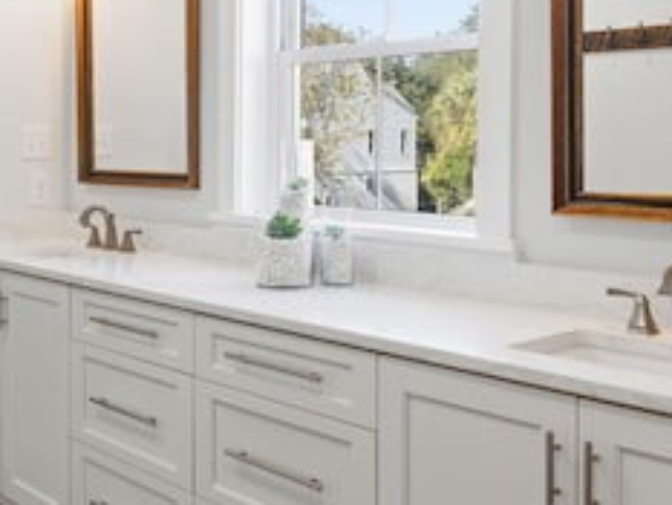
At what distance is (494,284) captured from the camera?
8.18ft

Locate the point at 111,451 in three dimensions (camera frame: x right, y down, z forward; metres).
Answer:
(-0.62, 0.55, 2.68)

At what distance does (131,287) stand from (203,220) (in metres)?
0.73

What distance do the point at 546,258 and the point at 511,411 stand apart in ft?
2.26

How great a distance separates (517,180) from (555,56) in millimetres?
309

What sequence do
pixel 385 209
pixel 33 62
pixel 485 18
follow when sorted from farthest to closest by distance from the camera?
pixel 33 62 → pixel 385 209 → pixel 485 18

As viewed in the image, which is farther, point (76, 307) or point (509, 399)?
point (76, 307)

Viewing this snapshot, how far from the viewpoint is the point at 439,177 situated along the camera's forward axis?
281 centimetres

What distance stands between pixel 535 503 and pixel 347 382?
432 millimetres

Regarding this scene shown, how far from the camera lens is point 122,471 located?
2644mm

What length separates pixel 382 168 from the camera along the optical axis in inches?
116

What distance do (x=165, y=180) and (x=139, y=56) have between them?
472 mm

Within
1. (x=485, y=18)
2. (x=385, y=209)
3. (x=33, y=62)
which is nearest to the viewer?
(x=485, y=18)

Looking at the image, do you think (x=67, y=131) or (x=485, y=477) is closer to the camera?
(x=485, y=477)

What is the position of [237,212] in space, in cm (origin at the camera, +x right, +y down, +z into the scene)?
(-32, -13, 316)

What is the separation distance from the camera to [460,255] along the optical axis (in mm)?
2557

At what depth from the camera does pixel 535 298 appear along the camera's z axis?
243 cm

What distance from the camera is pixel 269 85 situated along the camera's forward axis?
124 inches

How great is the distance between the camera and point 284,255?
2627 mm

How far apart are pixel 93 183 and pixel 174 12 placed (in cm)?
77

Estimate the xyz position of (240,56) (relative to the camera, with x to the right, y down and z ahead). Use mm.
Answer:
(-308, -635, 3103)

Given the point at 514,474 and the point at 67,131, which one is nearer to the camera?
the point at 514,474

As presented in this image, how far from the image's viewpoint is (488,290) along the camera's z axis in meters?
2.50
